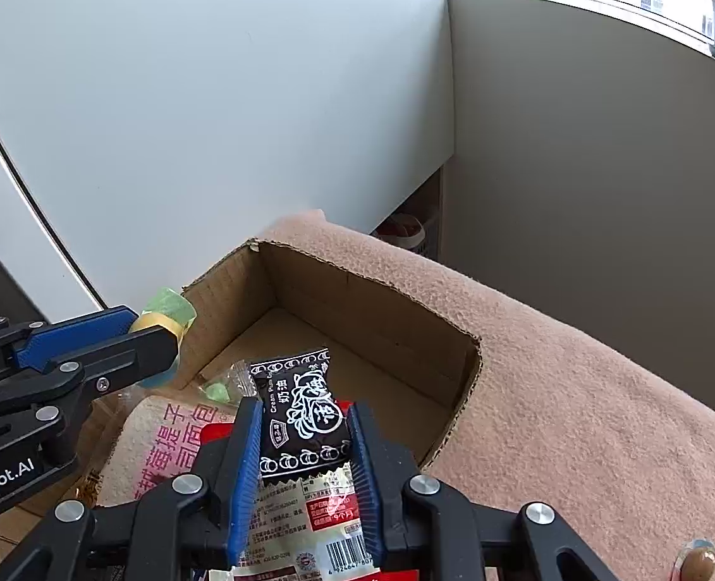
quick q: the pink cloth at (583, 416) under 11 cm from the cam? True or false? false
Which is nearer in depth, the spot at (195, 196) or the sweet at (166, 320)? the sweet at (166, 320)
How far is the pink cloth at (583, 416) from the sweet at (166, 320) (cm)? 24 cm
